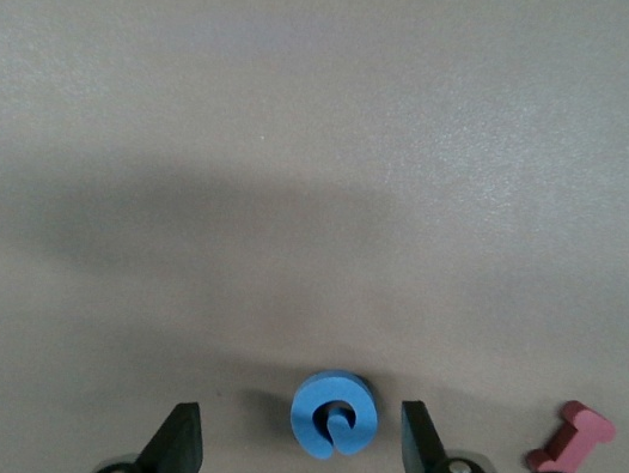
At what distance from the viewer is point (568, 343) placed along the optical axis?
0.168 meters

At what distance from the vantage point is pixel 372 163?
164mm

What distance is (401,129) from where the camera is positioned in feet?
0.533

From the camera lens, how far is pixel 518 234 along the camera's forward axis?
0.540 ft

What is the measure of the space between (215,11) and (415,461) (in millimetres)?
157

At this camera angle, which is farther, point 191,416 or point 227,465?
point 227,465

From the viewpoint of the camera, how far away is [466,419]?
0.172 metres

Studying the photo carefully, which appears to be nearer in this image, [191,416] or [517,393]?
[191,416]

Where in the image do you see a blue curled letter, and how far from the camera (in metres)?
(334,413), 0.166 metres

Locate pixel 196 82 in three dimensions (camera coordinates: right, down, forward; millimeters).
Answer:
(-41, -54, 164)

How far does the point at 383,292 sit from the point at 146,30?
0.406ft

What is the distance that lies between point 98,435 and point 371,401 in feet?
0.349

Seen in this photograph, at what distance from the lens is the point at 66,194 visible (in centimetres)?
17.0

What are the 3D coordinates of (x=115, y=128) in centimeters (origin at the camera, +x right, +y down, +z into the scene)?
(-7.0, -3.8, 16.7)

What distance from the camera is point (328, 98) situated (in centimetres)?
16.3

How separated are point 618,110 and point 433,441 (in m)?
0.130

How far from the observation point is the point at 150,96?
165 millimetres
